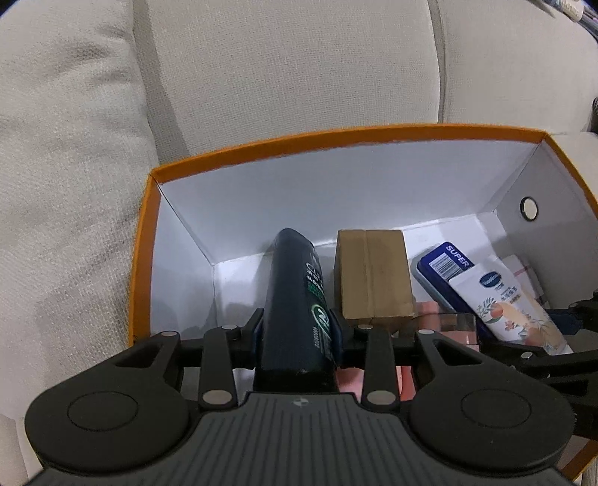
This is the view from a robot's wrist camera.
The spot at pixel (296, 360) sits 0.091 m from the camera.
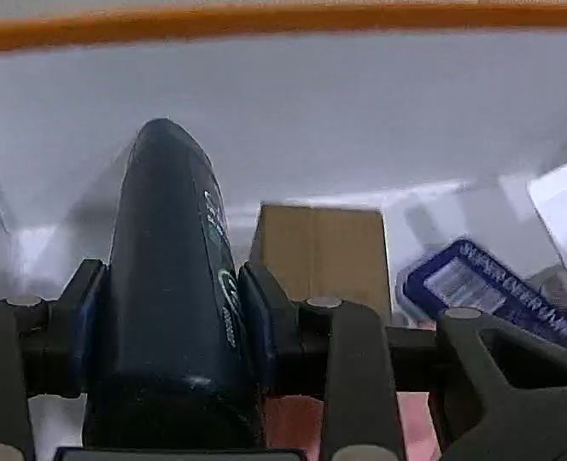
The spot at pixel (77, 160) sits 0.213 m from the camera.
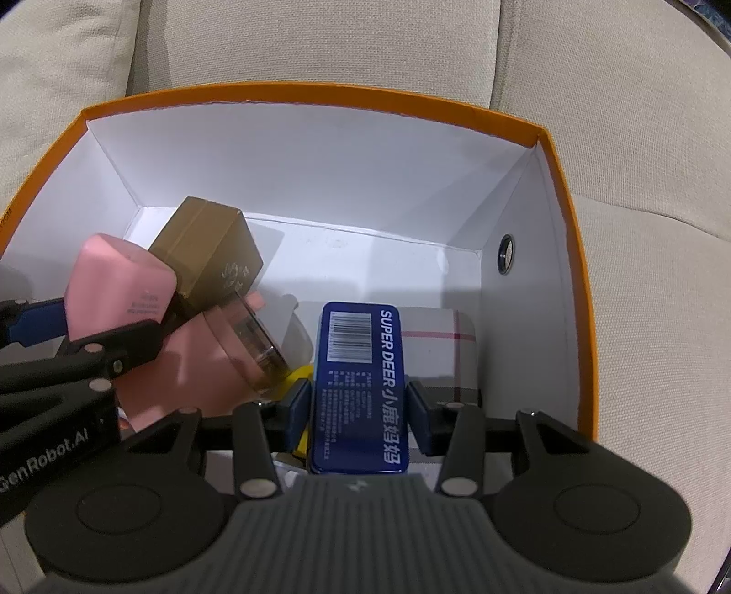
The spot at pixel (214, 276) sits 0.164 m from the camera.
